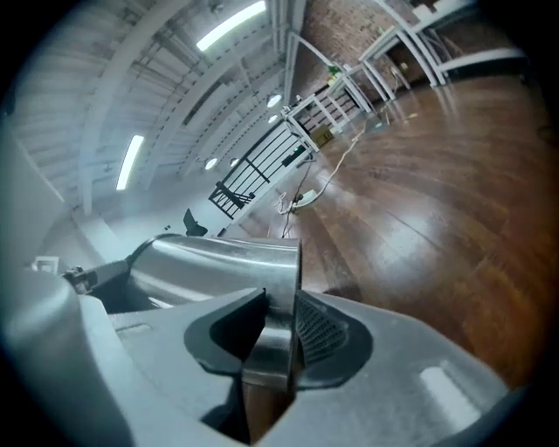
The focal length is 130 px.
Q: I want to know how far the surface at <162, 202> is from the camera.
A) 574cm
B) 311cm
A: B)
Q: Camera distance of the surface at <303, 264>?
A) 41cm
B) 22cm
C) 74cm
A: A)
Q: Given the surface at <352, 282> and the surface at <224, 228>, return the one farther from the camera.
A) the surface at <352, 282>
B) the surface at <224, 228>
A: B)
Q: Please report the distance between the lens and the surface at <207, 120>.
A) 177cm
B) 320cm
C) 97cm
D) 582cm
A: B)
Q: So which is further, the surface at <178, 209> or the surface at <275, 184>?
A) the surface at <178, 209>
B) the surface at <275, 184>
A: A)
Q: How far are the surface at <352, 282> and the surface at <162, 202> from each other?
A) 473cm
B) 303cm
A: A)
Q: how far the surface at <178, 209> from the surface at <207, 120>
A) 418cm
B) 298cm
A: B)
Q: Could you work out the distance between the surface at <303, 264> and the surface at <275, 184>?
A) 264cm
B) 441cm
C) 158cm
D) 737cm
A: A)
